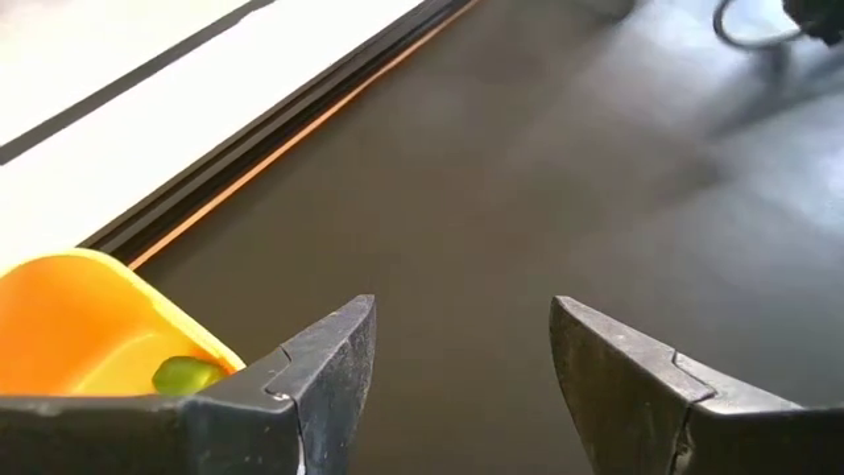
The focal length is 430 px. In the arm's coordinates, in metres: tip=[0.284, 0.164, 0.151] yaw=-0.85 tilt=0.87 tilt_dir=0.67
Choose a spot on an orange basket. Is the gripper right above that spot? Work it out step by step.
Orange basket: pixel (92, 327)
Going straight down, the gripper lands at: (428, 410)
Error right in the image ≈ -0.191 m
Error up in the image ≈ 0.037 m
Image right, in the arm's axes = (cos(yaw), sin(yaw)) = (cos(-0.85), sin(-0.85)) = (0.660, -0.751)
Image up, in the arm's axes = (-sin(yaw), cos(yaw)) = (0.751, 0.660)
Move = error right × image right + error up × image up = -0.191 × (0.660, -0.751) + 0.037 × (0.751, 0.660) = (-0.098, 0.168) m
Target = tip + move = (0.284, 0.164) + (-0.098, 0.168) = (0.186, 0.332) m
Distance to move = √((-0.098)² + 0.168²) = 0.194 m
Lined up (within 0.02 m)? 0.194 ≥ 0.02, so no
